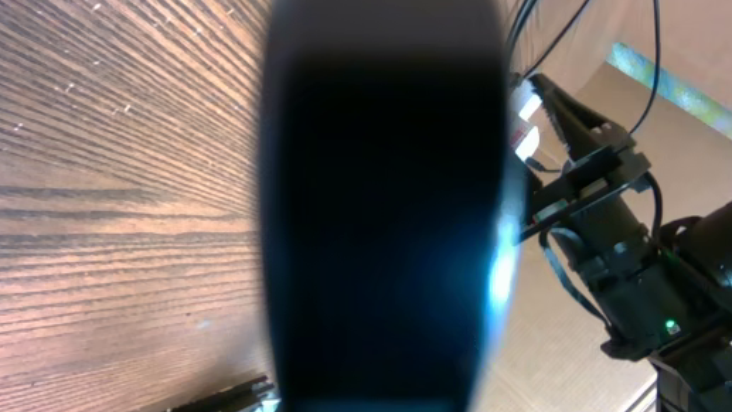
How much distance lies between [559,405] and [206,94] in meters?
0.875

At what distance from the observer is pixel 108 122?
0.160 meters

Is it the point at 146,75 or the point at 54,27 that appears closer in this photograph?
the point at 54,27

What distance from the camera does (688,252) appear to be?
317mm

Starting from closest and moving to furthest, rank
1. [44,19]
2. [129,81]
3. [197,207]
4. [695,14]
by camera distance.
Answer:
[44,19]
[129,81]
[197,207]
[695,14]

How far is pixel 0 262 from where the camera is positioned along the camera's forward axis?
16.5 cm

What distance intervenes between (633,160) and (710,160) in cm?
64.5

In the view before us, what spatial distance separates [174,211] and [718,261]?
0.343m

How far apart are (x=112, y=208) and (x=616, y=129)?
0.325m

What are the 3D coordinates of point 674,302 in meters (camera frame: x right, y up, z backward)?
(0.210, -0.065, -0.311)

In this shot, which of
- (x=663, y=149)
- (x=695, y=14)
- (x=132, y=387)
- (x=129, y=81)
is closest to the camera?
(x=129, y=81)

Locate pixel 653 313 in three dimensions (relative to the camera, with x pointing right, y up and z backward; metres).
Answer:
(0.196, -0.074, -0.313)

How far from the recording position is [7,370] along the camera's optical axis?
0.207 m

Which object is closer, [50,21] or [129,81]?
[50,21]

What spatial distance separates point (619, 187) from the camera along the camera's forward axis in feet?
1.013

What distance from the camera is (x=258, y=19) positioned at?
18.0 centimetres

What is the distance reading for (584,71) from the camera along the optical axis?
2.568ft

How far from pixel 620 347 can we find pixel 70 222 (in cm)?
35.0

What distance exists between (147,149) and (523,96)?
43.1cm

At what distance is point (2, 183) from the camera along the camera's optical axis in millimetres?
146

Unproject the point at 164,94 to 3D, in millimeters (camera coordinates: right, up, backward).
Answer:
(-75, 42, -171)

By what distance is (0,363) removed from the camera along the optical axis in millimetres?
200

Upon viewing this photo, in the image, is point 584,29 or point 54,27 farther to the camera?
point 584,29
